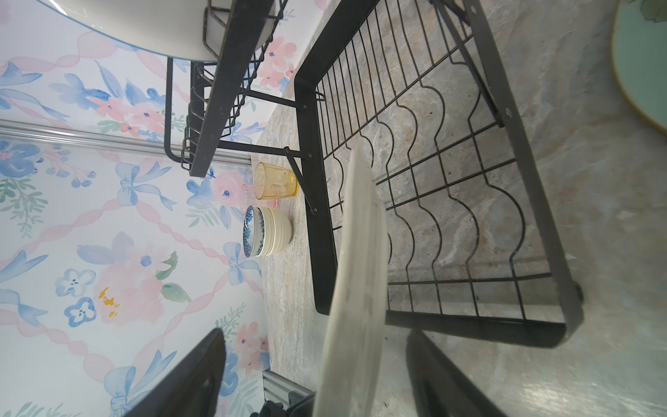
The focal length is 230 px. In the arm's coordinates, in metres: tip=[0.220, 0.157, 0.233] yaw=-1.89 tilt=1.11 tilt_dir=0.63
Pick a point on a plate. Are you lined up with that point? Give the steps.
Plate: pixel (161, 26)
Where the gripper would land if lowered straight down: (519, 279)
Gap right in the picture ≈ -0.068 m
Gap up in the picture ≈ 0.151 m
Picture right, in the arm's axes = (cos(yaw), sin(yaw)) = (cos(-1.89), sin(-1.89)) = (-0.314, -0.949)
Picture up, in the arm's axes = (-sin(yaw), cos(yaw)) = (0.949, -0.314)
Move = gap right × picture right + gap up × picture up = -0.068 × (-0.314, -0.949) + 0.151 × (0.949, -0.314) = (0.165, 0.017) m
Goal = tip + move = (0.220, 0.157) + (0.165, 0.017) = (0.385, 0.174) m
Distance to move = √(0.165² + 0.017²) = 0.166 m
Lined up (within 0.02 m)? 0.166 ≥ 0.02, so no
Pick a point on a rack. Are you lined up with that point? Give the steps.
Rack: pixel (401, 87)
Where the gripper would land if lowered straight down: (519, 279)
Gap right in the picture ≈ -0.110 m
Gap up in the picture ≈ 0.221 m
Picture right, in the arm's axes = (cos(yaw), sin(yaw)) = (cos(-1.89), sin(-1.89)) = (-0.314, -0.949)
Picture up, in the arm's axes = (-sin(yaw), cos(yaw)) = (0.949, -0.314)
Move = gap right × picture right + gap up × picture up = -0.110 × (-0.314, -0.949) + 0.221 × (0.949, -0.314) = (0.244, 0.035) m
Goal = tip + move = (0.220, 0.157) + (0.244, 0.035) = (0.464, 0.192) m
Distance to move = √(0.244² + 0.035²) = 0.246 m
Lined up (within 0.02 m)? 0.246 ≥ 0.02, so no
